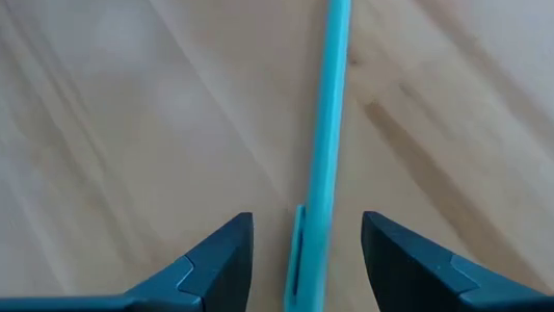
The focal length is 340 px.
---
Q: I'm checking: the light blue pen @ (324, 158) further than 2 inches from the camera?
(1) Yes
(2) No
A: (1)
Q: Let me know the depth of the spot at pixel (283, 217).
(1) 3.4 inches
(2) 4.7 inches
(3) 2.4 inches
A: (2)
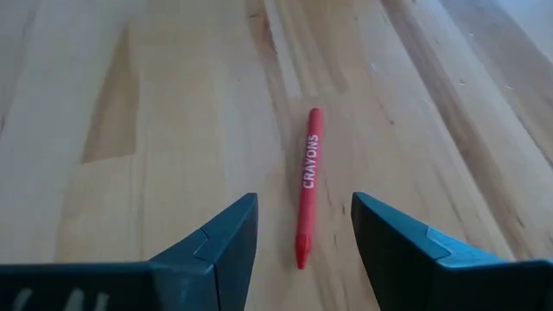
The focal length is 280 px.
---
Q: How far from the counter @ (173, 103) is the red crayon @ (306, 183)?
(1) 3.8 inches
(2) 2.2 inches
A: (1)
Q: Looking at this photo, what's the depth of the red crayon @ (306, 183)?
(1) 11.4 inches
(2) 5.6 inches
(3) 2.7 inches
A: (2)
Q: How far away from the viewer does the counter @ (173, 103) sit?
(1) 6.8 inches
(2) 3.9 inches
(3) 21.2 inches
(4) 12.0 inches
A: (1)
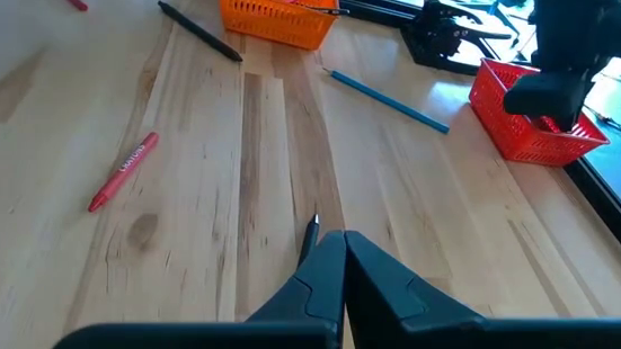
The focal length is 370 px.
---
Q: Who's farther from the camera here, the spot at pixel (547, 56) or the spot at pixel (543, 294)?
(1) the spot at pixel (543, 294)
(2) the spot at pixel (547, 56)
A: (2)
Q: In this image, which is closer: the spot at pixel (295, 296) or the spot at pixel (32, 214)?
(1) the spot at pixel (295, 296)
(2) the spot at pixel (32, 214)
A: (1)
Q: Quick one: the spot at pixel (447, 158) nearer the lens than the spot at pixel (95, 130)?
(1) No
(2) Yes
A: (1)
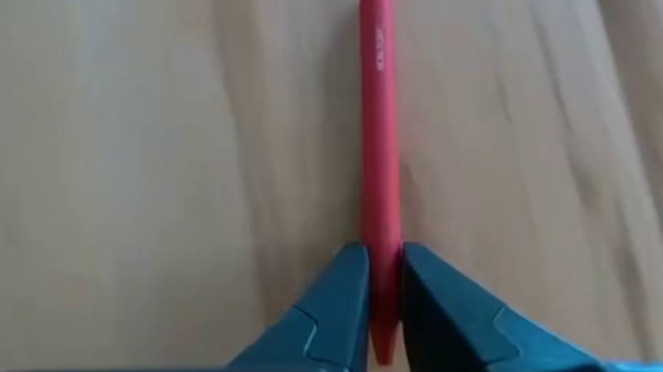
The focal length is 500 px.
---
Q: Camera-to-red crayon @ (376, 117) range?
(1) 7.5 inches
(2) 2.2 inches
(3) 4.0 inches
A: (3)
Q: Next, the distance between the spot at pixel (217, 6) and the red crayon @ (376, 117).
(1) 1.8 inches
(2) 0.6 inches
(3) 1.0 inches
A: (1)
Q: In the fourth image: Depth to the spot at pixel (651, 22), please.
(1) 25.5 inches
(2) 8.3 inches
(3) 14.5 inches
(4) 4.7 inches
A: (4)
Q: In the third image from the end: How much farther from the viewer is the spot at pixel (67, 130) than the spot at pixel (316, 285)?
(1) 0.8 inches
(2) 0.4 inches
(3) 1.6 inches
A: (3)
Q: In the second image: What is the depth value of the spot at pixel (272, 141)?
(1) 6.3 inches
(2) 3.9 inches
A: (1)
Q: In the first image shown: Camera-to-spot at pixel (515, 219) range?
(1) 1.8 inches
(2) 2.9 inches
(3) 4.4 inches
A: (3)
